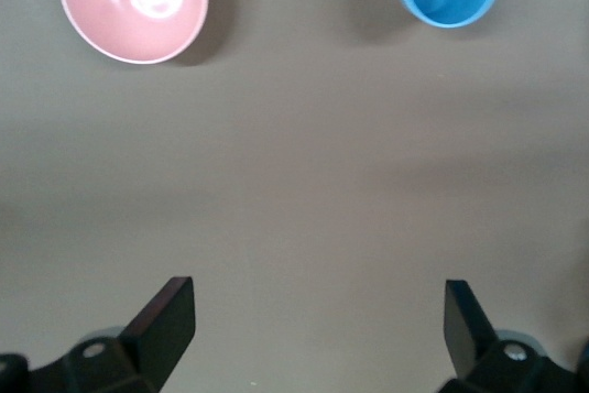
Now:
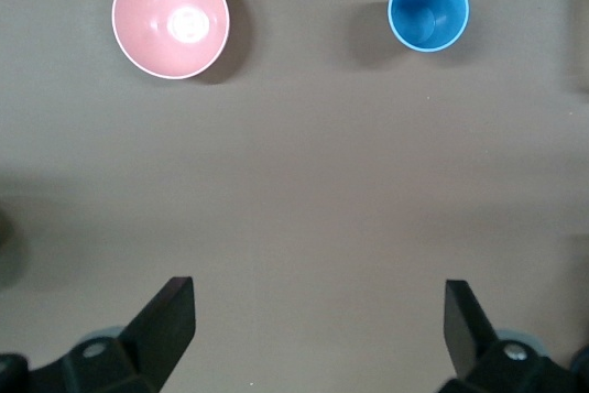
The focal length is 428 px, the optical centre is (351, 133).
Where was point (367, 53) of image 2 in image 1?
[370, 25]
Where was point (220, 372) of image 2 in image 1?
[219, 374]
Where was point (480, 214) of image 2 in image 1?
[496, 200]
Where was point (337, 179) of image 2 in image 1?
[339, 170]
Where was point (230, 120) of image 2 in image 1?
[214, 107]
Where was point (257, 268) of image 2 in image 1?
[253, 267]
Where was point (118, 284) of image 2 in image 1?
[98, 291]
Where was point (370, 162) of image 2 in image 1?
[376, 149]
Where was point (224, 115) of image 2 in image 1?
[206, 101]
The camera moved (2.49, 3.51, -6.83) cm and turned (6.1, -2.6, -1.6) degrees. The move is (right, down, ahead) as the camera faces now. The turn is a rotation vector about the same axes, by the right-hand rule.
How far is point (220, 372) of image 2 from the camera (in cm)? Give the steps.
In image 1: (219, 374)
Lens distortion: small
Without the rotation = (219, 374) rotated by (-6.1, 2.6, 1.6) degrees = (224, 430)
Parallax in y = 430 - 372 = 58 px
Pixels from centre = 430 - 133 = 297 px
Depth = (focal length * move down - pixels from centre * move ahead) / parallax = (428 * 3.51 - 297 * (-6.83)) / 58 = (1502.28 - (-2028.51)) / 58 = 3530.79 / 58 = 60.9 cm
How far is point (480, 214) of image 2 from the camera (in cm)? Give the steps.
In image 1: (496, 200)
Lens distortion: small
Without the rotation = (496, 200) rotated by (-6.1, 2.6, 1.6) degrees = (519, 254)
Parallax in y = 254 - 214 = 40 px
Pixels from centre = 254 - 133 = 121 px
Depth = (focal length * move down - pixels from centre * move ahead) / parallax = (428 * 3.51 - 121 * (-6.83)) / 40 = (1502.28 - (-826.43)) / 40 = 2328.71 / 40 = 58.2 cm
